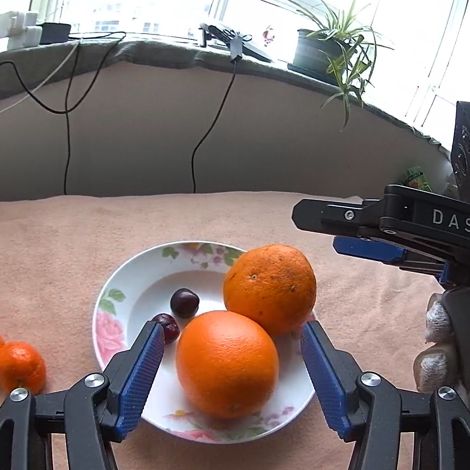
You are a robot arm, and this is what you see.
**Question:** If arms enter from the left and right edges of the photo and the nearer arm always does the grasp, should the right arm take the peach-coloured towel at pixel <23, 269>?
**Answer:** no

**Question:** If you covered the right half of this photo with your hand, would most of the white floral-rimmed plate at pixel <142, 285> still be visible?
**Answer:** yes

